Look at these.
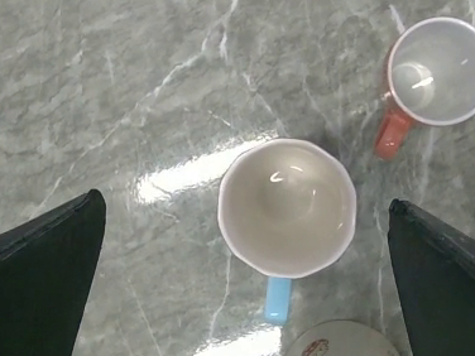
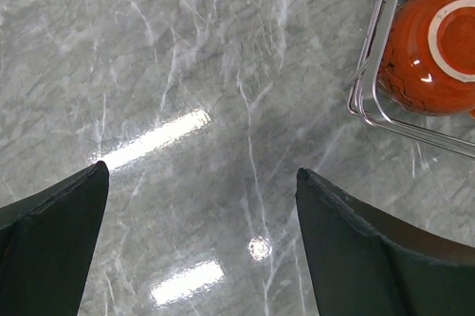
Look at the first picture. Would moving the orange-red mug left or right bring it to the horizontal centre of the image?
Left.
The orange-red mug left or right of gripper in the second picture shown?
Right.
